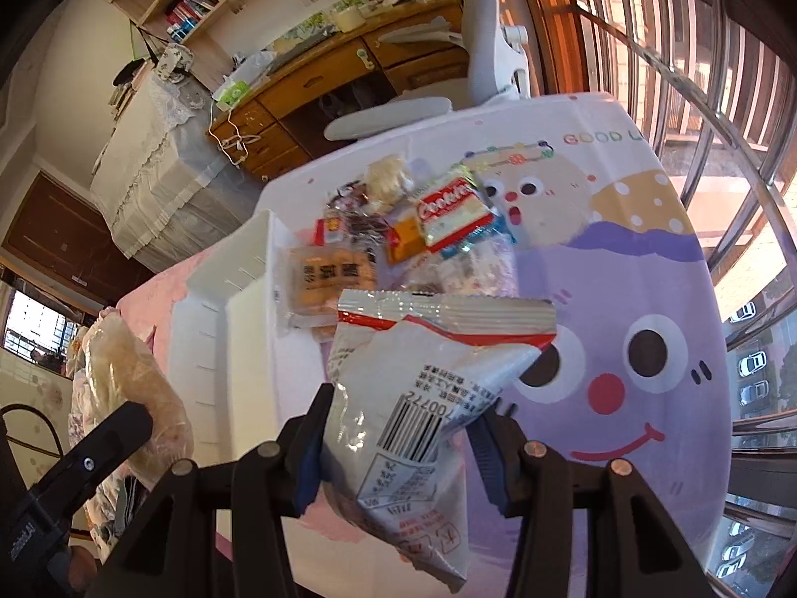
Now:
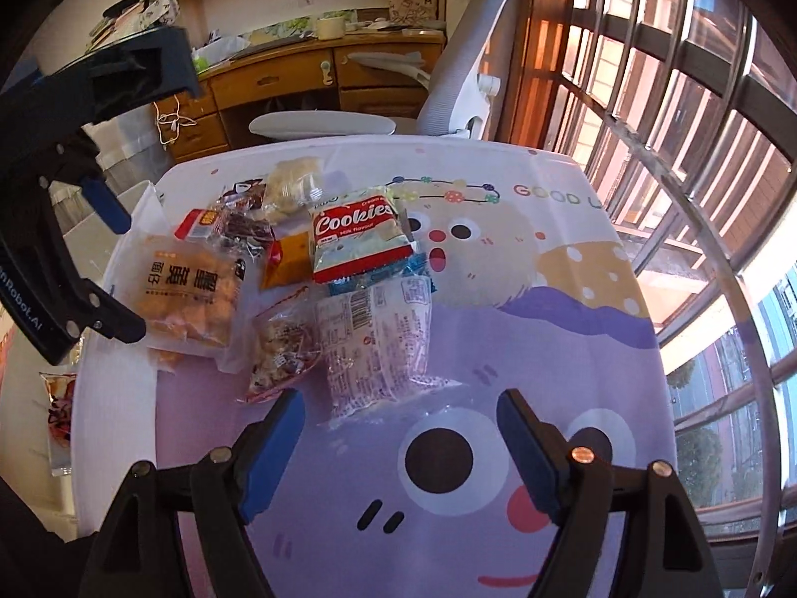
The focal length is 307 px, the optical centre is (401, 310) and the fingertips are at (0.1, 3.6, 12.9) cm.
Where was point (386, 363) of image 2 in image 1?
[490, 299]
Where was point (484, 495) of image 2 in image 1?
[569, 386]
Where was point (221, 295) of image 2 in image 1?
[363, 277]
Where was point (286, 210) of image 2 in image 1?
[390, 202]
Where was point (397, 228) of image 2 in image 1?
[479, 200]
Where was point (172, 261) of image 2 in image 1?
[320, 262]
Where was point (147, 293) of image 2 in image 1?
[307, 289]
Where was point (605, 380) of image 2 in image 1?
[656, 291]
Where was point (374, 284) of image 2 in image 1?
[472, 246]
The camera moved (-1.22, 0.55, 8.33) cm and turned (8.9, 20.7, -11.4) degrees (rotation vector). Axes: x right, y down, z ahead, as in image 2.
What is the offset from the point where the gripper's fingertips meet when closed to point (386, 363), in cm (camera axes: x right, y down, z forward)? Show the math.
In image 1: (490, 299)
Lens distortion: too large to triangulate
Estimated depth ≈ 15.5 cm
Right of the camera = (x − centre x) × depth / focal length = (386 − 401) × 15.5 / 307 = -0.8 cm
Down from the camera = (y − centre y) × depth / focal length = (363 − 310) × 15.5 / 307 = 2.7 cm
Offset = (right, down, depth) − fingertips = (-0.8, 2.7, 15.5) − (0.1, 3.6, 12.9) = (-0.9, -0.9, 2.6) cm
Would the fingertips close on that exact spot? no
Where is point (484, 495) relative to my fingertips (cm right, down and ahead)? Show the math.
In image 1: (569, 386)
Lens distortion: too large to triangulate
Estimated depth ≈ 15.4 cm
Right of the camera ≈ 4.9 cm
Down from the camera ≈ 11.0 cm
Offset = (right, down, depth) − fingertips = (4.9, 11.0, 15.4) − (0.1, 3.6, 12.9) = (4.8, 7.4, 2.5) cm
Would the fingertips close on that exact spot? no
